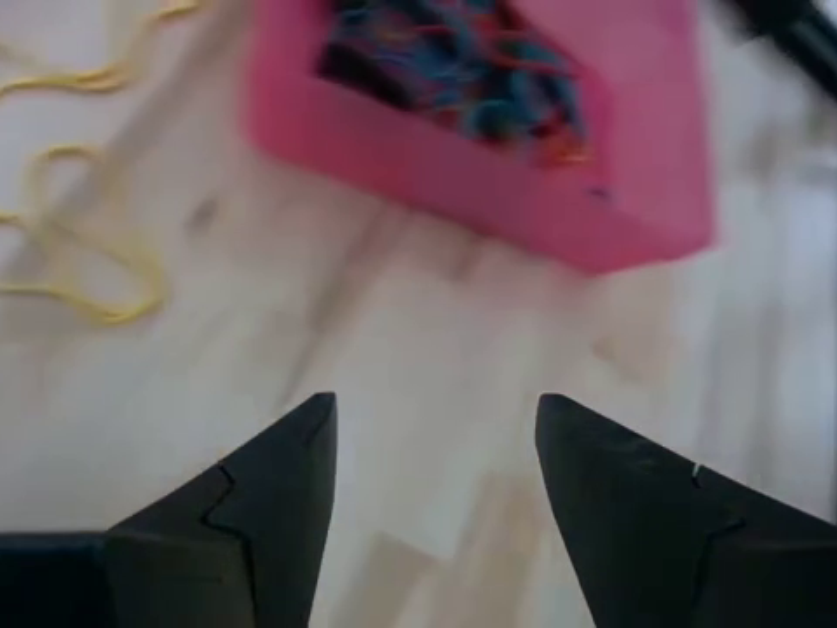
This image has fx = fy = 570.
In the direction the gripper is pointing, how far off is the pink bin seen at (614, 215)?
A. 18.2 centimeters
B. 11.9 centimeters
A. 18.2 centimeters
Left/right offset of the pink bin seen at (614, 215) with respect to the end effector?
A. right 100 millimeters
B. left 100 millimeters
A. right 100 millimeters
